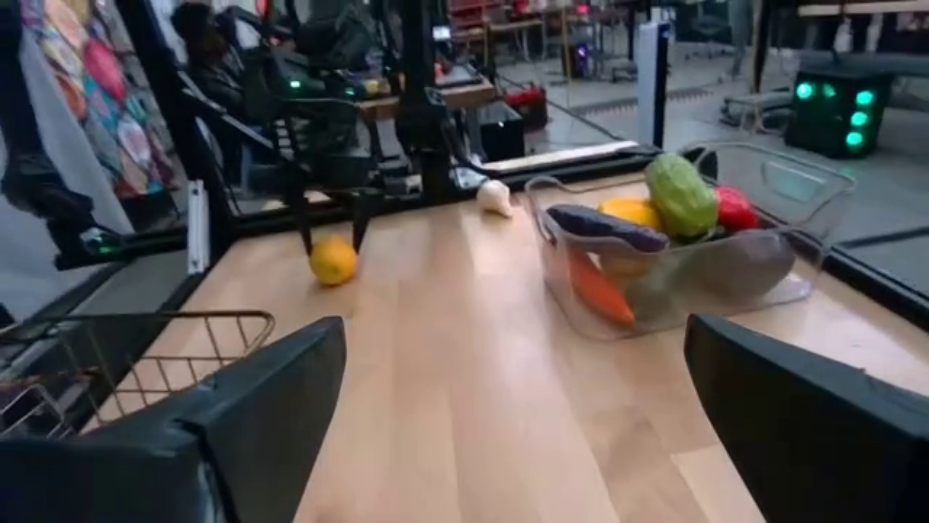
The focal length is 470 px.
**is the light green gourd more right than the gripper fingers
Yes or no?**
Yes

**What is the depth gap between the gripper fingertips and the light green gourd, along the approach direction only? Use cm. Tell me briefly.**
32.1 cm in the pointing direction.

